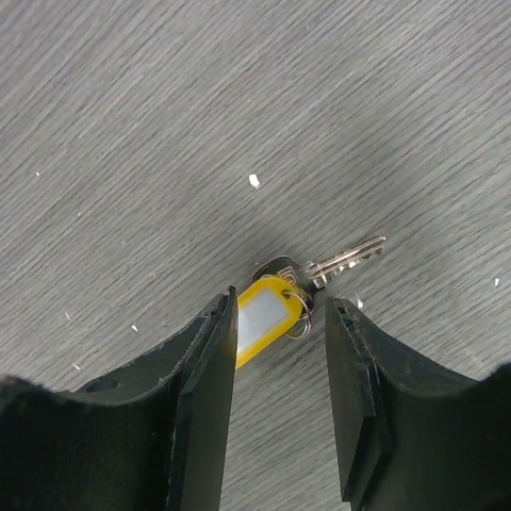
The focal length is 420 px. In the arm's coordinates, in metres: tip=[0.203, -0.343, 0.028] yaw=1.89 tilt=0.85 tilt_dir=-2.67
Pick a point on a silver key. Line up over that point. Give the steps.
Silver key: at (320, 272)
Where the gripper would land: (285, 307)
Offset right in the picture ≈ 0.013 m
Offset up in the picture ≈ 0.013 m
Picture right, in the arm's axes = (cos(yaw), sin(yaw)) = (cos(1.89), sin(1.89)) = (-0.314, 0.949)
Picture up, in the arm's axes = (-sin(yaw), cos(yaw)) = (-0.949, -0.314)
Move = offset right × picture right + offset up × picture up = 0.013 × (-0.314, 0.949) + 0.013 × (-0.949, -0.314) = (-0.016, 0.008) m
Target = tip + move = (0.203, -0.343) + (-0.016, 0.008) = (0.187, -0.335) m
Distance to move = √((-0.016)² + 0.008²) = 0.018 m
Lined up before the move (within 0.02 m)? 0.018 < 0.02, so yes
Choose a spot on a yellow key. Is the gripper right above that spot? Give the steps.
Yellow key: at (272, 309)
Where the gripper would land: (285, 307)
Offset right in the picture ≈ -0.005 m
Offset up in the picture ≈ 0.000 m
Picture right, in the arm's axes = (cos(yaw), sin(yaw)) = (cos(1.89), sin(1.89)) = (-0.314, 0.949)
Picture up, in the arm's axes = (-sin(yaw), cos(yaw)) = (-0.949, -0.314)
Move = offset right × picture right + offset up × picture up = -0.005 × (-0.314, 0.949) + 0.000 × (-0.949, -0.314) = (0.002, -0.005) m
Target = tip + move = (0.203, -0.343) + (0.002, -0.005) = (0.205, -0.348) m
Distance to move = √(0.002² + (-0.005)²) = 0.005 m
Lined up (within 0.02 m)? 0.005 < 0.02, so yes
